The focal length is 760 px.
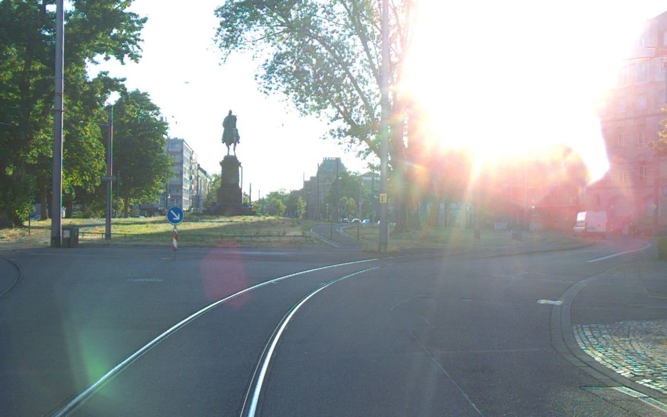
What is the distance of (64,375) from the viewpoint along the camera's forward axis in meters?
7.28

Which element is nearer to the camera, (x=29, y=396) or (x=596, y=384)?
(x=29, y=396)

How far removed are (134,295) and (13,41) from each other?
1179 inches

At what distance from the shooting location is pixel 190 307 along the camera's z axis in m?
12.7

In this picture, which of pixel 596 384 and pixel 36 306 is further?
pixel 36 306

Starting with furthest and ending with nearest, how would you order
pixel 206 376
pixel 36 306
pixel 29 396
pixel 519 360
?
pixel 36 306
pixel 519 360
pixel 206 376
pixel 29 396

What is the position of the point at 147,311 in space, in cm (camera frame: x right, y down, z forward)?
(-296, 157, 1200)

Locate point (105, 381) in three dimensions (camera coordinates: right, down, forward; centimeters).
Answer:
(-215, 155, 705)

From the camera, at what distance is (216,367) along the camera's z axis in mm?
7768

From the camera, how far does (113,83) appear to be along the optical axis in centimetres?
4849

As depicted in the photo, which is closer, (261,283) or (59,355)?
(59,355)

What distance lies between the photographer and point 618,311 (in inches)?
535

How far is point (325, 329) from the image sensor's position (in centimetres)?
1045

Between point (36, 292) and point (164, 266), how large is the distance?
25.1ft

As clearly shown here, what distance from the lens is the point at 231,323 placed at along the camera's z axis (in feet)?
36.1

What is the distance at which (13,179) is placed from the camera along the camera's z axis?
44.3 metres

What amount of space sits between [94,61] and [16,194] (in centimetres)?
886

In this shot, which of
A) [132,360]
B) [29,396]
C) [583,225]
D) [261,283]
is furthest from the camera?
[583,225]

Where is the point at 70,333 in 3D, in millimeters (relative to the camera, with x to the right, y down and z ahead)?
(-3315, 1507, 9441)

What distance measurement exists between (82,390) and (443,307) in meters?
7.97

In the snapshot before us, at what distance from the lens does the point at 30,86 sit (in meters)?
43.3

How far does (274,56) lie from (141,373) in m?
36.1

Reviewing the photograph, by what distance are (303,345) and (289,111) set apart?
108ft
